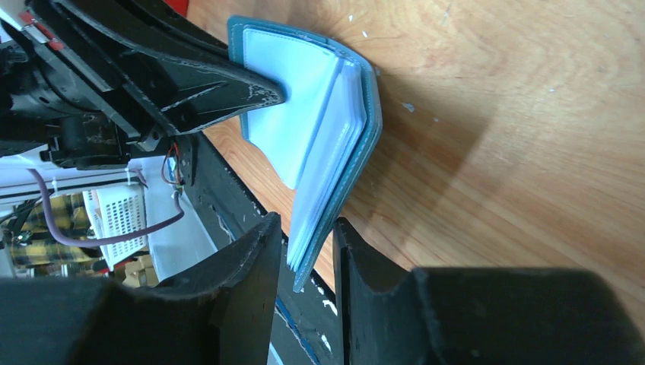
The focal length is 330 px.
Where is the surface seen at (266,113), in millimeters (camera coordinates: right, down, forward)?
(-37, -48, 232)

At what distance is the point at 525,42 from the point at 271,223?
11.2 cm

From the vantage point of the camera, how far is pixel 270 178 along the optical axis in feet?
0.90

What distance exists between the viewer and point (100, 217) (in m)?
0.83

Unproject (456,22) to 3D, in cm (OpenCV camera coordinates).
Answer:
(5.4, -6.2, 12.7)

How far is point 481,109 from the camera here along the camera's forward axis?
125mm

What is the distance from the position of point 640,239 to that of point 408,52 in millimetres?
106

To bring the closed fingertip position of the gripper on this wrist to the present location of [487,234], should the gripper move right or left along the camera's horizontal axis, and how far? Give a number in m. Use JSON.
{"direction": "right", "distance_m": 0.074}

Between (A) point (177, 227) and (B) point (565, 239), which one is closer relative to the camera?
(B) point (565, 239)

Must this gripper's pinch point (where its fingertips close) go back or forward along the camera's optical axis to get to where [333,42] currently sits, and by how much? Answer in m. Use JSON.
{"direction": "forward", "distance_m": 0.028}

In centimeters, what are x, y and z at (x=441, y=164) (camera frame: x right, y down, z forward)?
(5.3, -0.7, 14.2)

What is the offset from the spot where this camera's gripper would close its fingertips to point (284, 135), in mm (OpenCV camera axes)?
(-18, -49, 74)

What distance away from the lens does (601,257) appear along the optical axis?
0.334ft

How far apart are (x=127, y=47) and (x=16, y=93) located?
0.10m

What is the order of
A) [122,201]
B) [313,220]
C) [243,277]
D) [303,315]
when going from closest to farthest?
[243,277], [313,220], [303,315], [122,201]

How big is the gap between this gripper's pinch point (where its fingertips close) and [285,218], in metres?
0.12

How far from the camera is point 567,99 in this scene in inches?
4.03

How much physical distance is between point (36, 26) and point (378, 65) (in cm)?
16.9

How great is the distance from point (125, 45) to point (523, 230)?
208 mm

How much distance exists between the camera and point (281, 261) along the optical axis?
0.28m

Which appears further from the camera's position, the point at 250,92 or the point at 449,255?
the point at 250,92

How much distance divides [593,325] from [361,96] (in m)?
0.12

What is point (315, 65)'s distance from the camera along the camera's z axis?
0.18m

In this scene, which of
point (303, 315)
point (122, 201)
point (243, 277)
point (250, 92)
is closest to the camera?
point (243, 277)

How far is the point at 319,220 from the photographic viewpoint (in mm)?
143

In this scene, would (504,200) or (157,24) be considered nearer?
(504,200)

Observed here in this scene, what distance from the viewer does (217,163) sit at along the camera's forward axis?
0.37 metres
